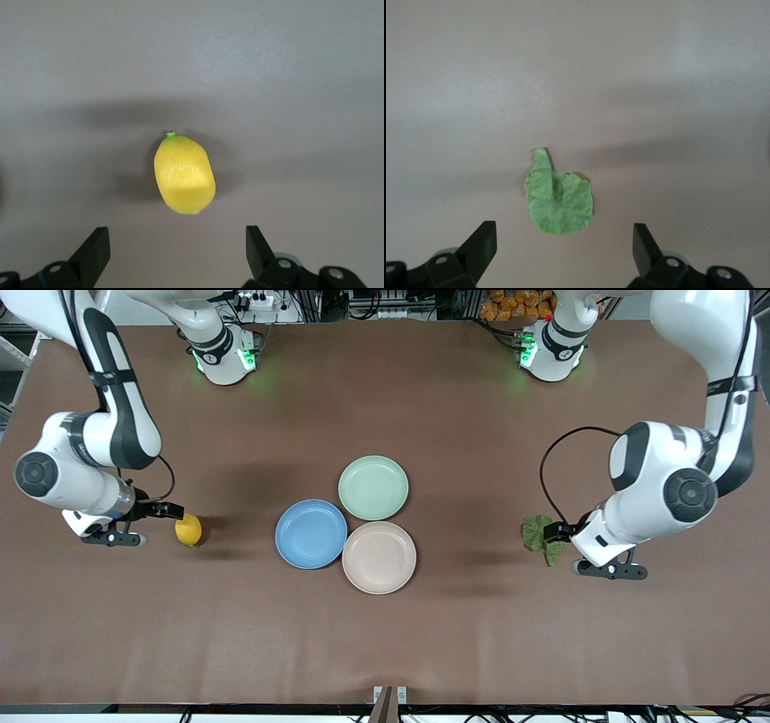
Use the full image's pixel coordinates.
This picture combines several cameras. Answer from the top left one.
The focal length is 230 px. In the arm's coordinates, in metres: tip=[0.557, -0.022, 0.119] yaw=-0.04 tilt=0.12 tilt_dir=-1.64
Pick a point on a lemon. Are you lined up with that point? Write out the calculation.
Lemon: pixel (185, 176)
Where the gripper would land: (181, 191)
Error right in the picture ≈ 0.003 m
Error up in the picture ≈ 0.015 m
Picture right, in the arm's axes = (cos(yaw), sin(yaw)) = (cos(-0.04), sin(-0.04)) = (0.999, -0.040)
Picture up, in the arm's axes = (-sin(yaw), cos(yaw)) = (0.040, 0.999)
Move = error right × picture right + error up × picture up = 0.003 × (0.999, -0.040) + 0.015 × (0.040, 0.999) = (0.004, 0.015) m
New position = tip + move = (0.557, -0.022) + (0.004, 0.015) = (0.561, -0.007) m
Length of the move = √(0.004² + 0.015²) = 0.016 m
Lined up (within 0.02 m)? 0.016 < 0.02, so yes
